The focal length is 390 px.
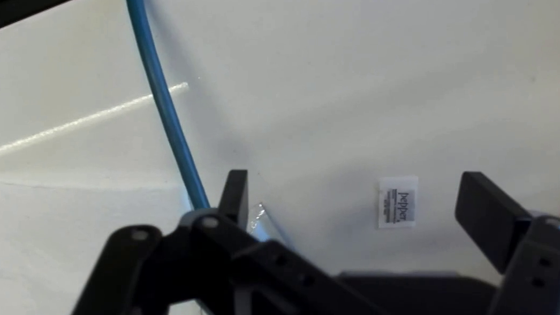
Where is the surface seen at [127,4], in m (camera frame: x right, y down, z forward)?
(-0.080, -0.081, 0.205)

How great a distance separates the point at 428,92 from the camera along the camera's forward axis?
0.23 meters

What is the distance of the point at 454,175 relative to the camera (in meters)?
0.26

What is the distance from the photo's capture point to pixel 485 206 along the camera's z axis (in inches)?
5.50

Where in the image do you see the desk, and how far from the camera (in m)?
(414, 85), 0.232 m

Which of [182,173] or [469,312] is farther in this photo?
[182,173]

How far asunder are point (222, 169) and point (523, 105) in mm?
189

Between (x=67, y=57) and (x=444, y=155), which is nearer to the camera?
(x=67, y=57)

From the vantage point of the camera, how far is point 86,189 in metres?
0.26

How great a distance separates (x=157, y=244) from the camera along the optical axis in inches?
4.15

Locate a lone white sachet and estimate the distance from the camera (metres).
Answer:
[396,202], 0.264 metres

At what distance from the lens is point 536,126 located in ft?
0.80

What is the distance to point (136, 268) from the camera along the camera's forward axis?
95 mm

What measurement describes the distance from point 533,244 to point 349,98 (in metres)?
0.15

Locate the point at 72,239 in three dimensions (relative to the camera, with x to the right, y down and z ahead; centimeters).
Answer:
(-14.2, 5.6, 27.1)

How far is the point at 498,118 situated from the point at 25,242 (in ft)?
1.05

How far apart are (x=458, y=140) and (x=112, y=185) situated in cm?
22.2

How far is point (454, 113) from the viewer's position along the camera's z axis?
0.24 meters

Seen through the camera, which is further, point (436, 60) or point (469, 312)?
point (436, 60)
